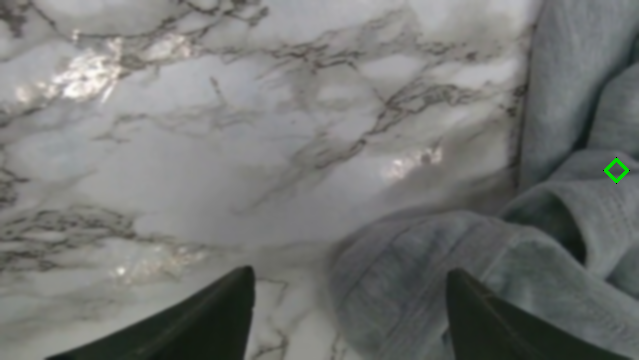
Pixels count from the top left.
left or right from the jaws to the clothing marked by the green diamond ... Right.
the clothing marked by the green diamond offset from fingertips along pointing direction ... 32 mm.
